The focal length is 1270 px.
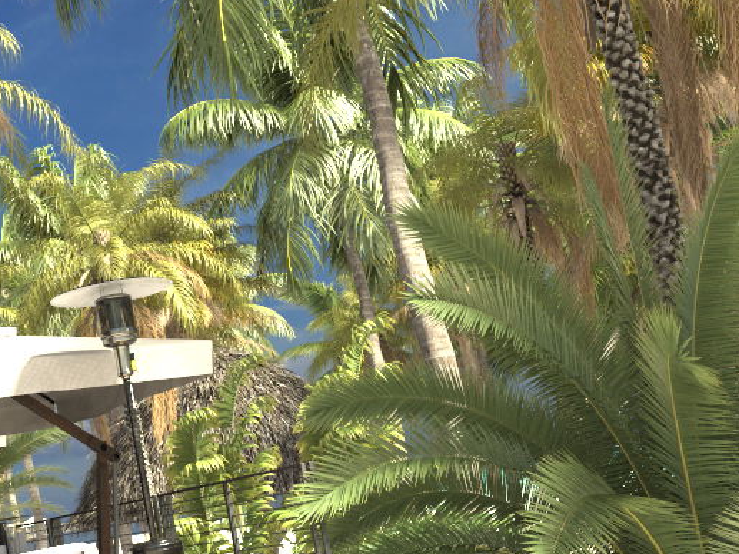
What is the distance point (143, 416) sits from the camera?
2631cm

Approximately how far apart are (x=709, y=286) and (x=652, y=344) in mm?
830

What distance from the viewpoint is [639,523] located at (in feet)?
23.6

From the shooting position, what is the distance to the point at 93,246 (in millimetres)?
23796

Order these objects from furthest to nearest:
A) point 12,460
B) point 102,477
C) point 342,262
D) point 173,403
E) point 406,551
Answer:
point 342,262, point 173,403, point 12,460, point 102,477, point 406,551

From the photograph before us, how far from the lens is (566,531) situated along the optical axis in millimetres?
6127

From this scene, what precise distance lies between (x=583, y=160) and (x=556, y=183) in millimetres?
12717

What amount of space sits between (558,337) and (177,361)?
7.62ft

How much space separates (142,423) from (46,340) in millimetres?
18979

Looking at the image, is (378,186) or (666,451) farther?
(378,186)

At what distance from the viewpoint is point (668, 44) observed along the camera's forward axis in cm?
1151

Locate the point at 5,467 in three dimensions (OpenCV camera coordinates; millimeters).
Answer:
(-6301, 3303, 21460)

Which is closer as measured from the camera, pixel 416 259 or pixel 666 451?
pixel 666 451

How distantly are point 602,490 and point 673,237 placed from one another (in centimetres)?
405

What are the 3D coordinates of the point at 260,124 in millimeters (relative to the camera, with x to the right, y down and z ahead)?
(-2788, -3891, 32336)

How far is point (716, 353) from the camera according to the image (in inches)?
301

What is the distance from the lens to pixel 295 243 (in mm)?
32058

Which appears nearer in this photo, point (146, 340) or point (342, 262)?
point (146, 340)

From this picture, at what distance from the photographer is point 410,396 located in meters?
8.58

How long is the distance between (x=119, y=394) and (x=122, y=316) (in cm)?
211

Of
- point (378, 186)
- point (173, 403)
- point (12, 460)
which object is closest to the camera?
point (12, 460)

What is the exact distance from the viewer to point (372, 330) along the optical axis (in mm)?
17204

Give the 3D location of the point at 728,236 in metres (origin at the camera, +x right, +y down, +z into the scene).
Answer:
(1.98, -0.22, 7.21)
